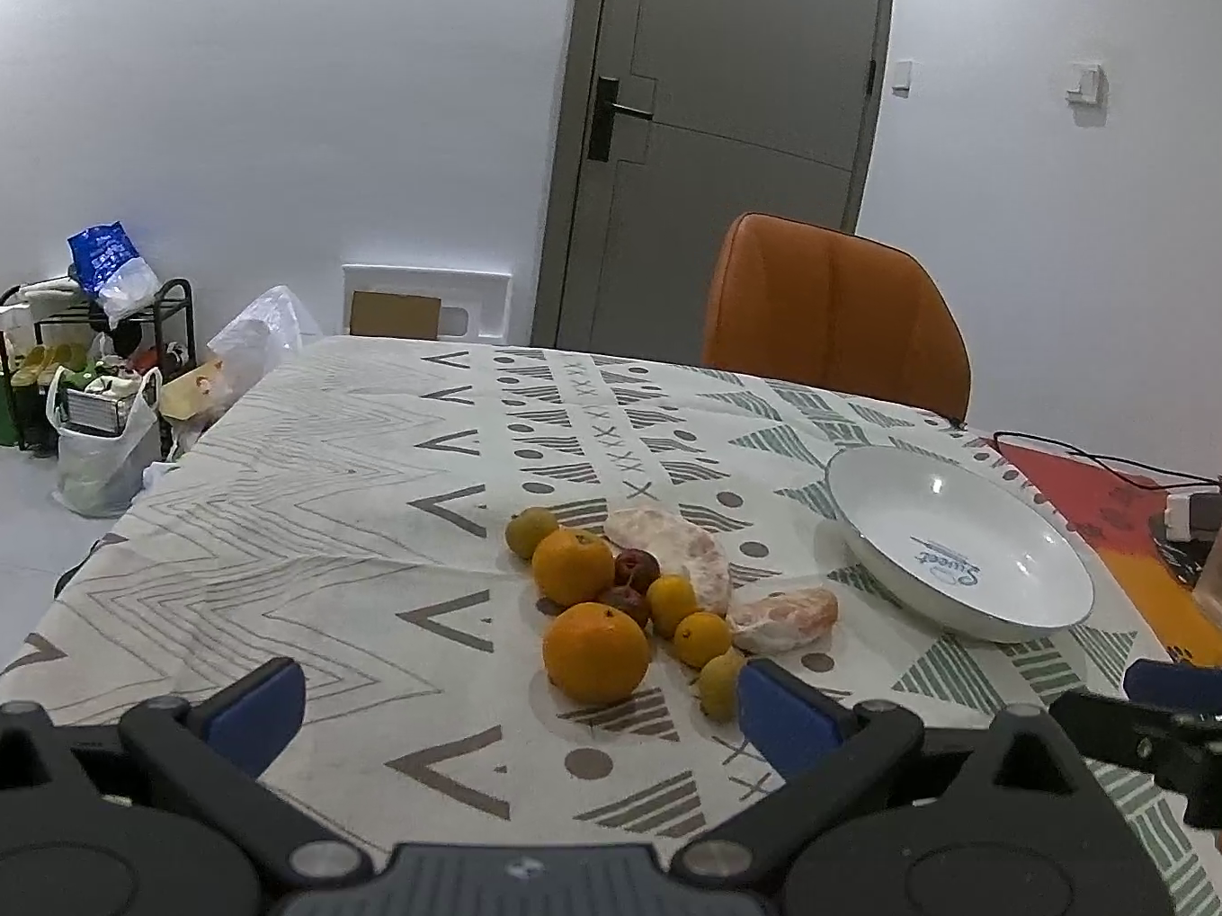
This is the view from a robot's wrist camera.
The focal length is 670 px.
Query: Using the large orange near (596, 649) as the baseline, is the white plate near (956, 547) farther from the camera or closer to it?
Result: farther
Query: To get to the small yellowish round fruit near (700, 636) in this view, which way must the white plate near (956, 547) slide, left or right?
Result: left
Query: Horizontally in the photo, is the path from the white plate near (956, 547) to the large orange near (596, 649) to the right or to the left?
Result: left
Query: Would a 1 inch gap between the fingers be wide enough for the large orange near (596, 649)? Write 1 for yes and 0 for no.
Result: 0
